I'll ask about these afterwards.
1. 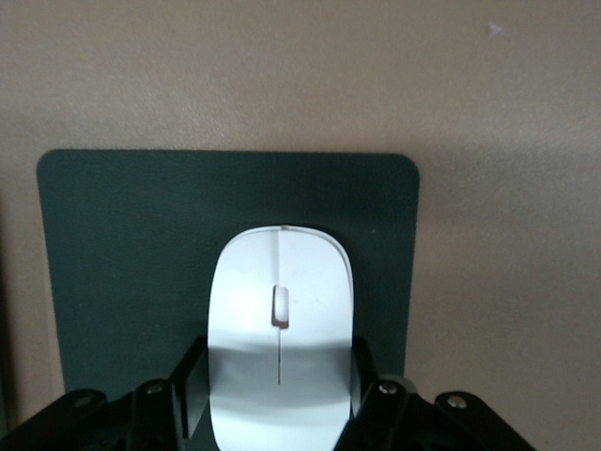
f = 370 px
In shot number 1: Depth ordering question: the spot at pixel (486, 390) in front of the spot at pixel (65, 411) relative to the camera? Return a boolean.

false

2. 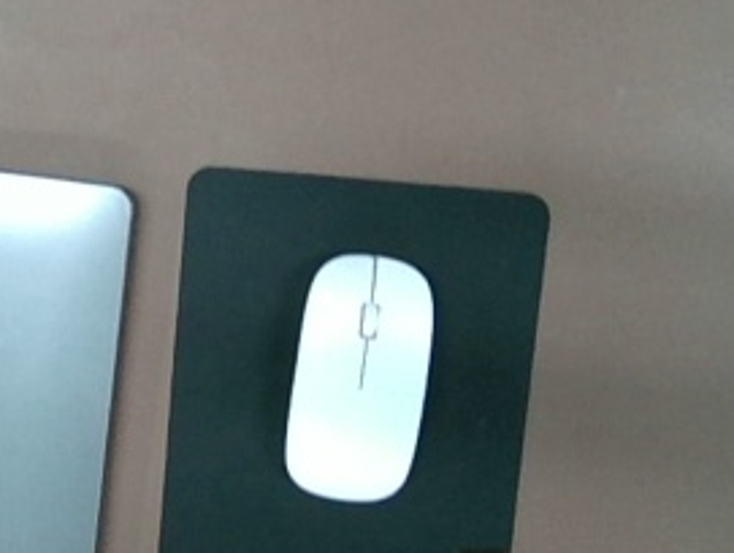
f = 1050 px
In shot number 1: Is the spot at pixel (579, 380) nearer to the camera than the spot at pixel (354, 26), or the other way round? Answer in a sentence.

The nearer to the camera, of the spot at pixel (354, 26) and the spot at pixel (579, 380), is the spot at pixel (354, 26).

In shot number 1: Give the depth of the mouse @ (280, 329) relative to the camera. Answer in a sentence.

The depth of the mouse @ (280, 329) is 13.8 centimeters.

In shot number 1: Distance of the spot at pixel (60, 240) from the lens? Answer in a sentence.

The distance between the camera and the spot at pixel (60, 240) comes out to 15.9 centimeters.

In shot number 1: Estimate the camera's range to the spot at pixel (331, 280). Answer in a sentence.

The range from the camera to the spot at pixel (331, 280) is 13.8 centimeters.

